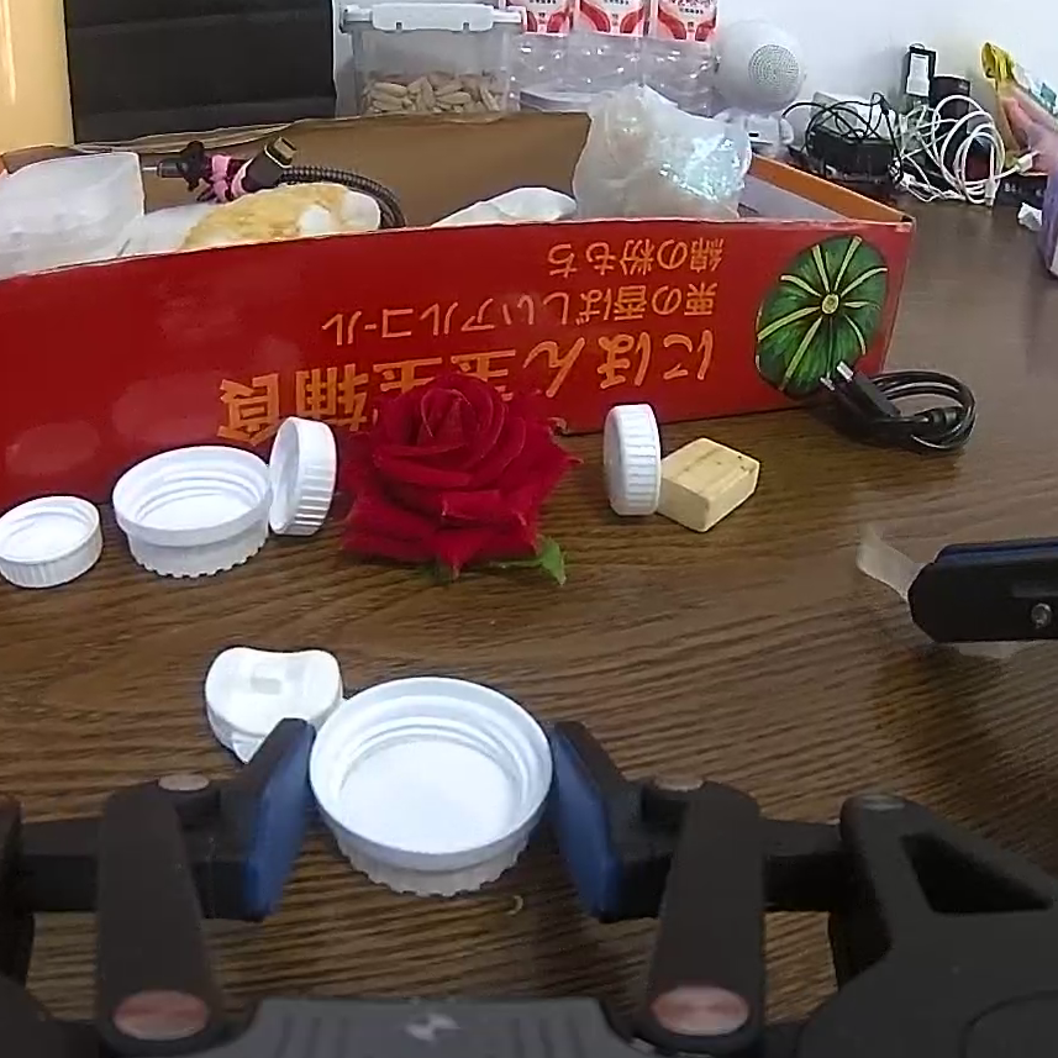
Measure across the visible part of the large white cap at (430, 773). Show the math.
Physical size ≈ 3.8 cm
Endpoints: (416, 893), (442, 678)
Size in the image = sqrt((442 - 416)^2 + (893 - 678)^2) = 217 px
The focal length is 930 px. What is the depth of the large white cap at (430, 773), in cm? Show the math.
Depth = focal length * physical size / size in the image = 930 * 3.8 / 217 = 16.3 cm
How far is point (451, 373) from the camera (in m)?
0.258
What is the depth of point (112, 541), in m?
0.235
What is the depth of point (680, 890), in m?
0.080
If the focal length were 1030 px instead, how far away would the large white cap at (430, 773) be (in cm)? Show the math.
Depth = focal length * physical size / size in the image = 1030 * 3.8 / 217 = 18.0 cm
